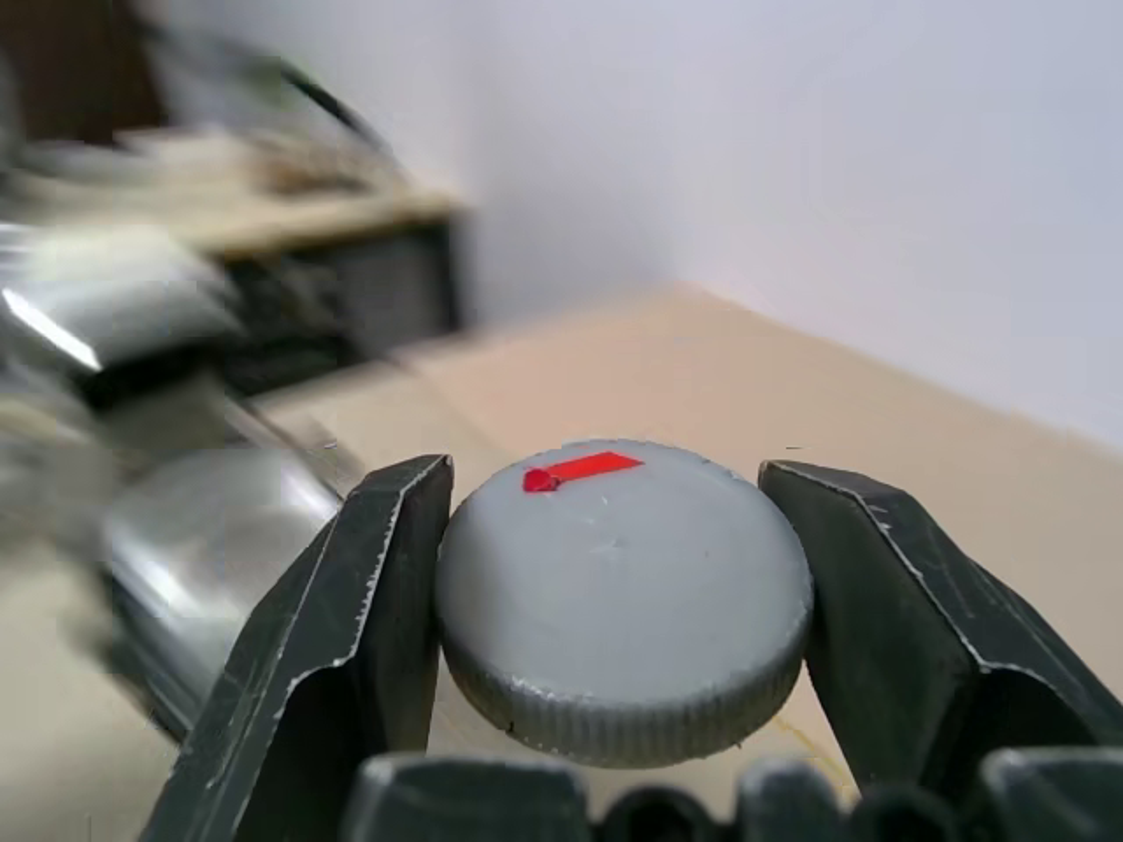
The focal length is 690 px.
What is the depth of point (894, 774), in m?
0.07
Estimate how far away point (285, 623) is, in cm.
6.3
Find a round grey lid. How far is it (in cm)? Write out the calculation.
Pixel: (623, 595)
Endpoints: (436, 604), (811, 604)
Apparent size = 811 - 436 = 375 px
Physical size ≈ 4.4 cm
Distance from the camera = focal length × physical size / apparent size = 690 × 4.4 / 375 = 8.1 cm
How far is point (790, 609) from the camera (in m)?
0.08
